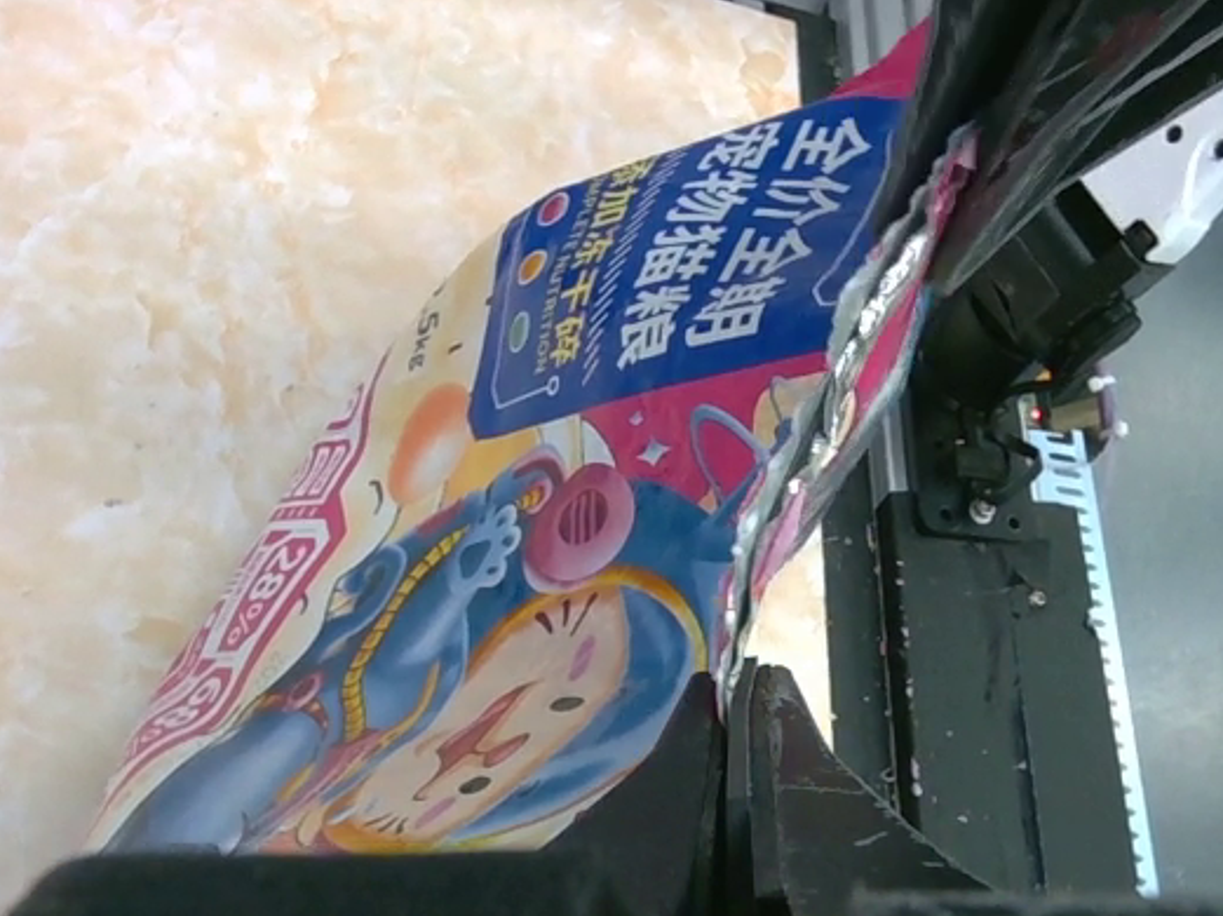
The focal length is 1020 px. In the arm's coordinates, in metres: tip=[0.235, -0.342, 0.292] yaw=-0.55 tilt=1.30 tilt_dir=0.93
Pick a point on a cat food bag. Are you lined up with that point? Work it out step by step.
Cat food bag: pixel (557, 496)
Where the gripper would land if lowered straight down: (529, 890)
Gap right in the image ≈ -0.021 m, ignoring height (the point only appears right of the landing spot because of the viewpoint)
Gap up in the image ≈ 0.069 m
Image right, in the arm's axes = (cos(yaw), sin(yaw)) = (cos(-0.55), sin(-0.55)) = (0.853, -0.523)
Image up, in the arm's axes = (-sin(yaw), cos(yaw)) = (0.523, 0.853)
Move = gap right × image right + gap up × image up = -0.021 × (0.853, -0.523) + 0.069 × (0.523, 0.853) = (0.018, 0.070) m
Target = tip + move = (0.235, -0.342) + (0.018, 0.070) = (0.253, -0.272) m
Length of the move = √(0.018² + 0.070²) = 0.072 m
Lined up (within 0.02 m)? 0.072 ≥ 0.02, so no
